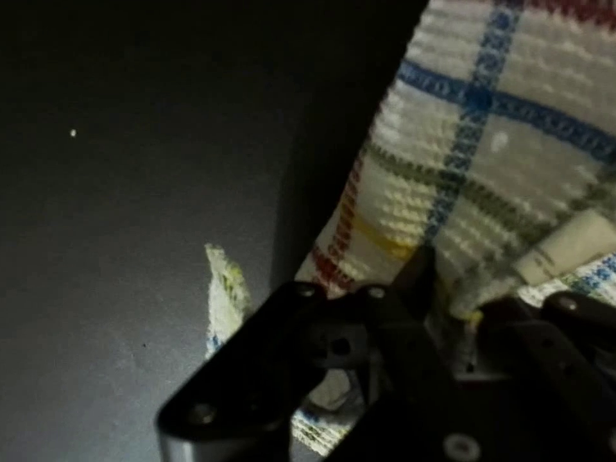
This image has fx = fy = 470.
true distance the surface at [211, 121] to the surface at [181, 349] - 12.9 centimeters
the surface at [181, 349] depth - 27.0 centimeters
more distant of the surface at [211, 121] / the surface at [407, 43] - the surface at [211, 121]
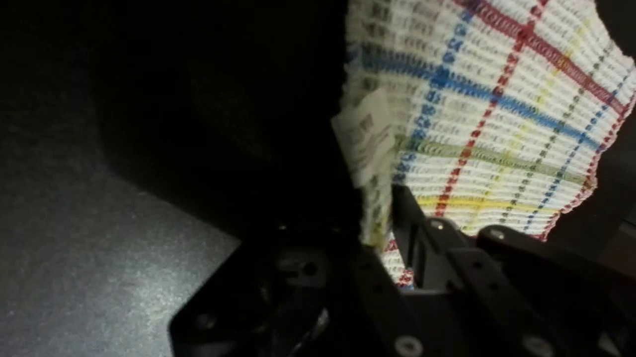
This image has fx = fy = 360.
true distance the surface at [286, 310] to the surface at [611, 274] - 9.1 centimeters
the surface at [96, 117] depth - 9.1 centimeters
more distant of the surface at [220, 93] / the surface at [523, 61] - the surface at [523, 61]
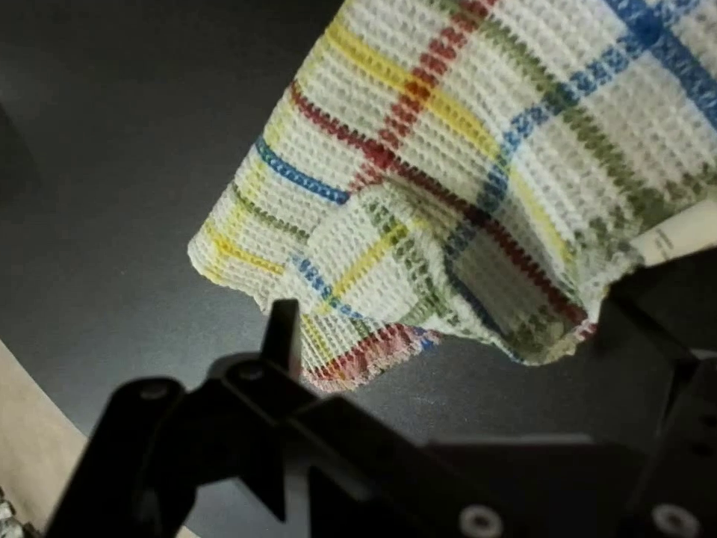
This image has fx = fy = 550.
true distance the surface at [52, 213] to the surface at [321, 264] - 26.7 centimeters
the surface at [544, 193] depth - 17.2 centimeters
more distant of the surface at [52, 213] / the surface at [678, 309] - the surface at [52, 213]
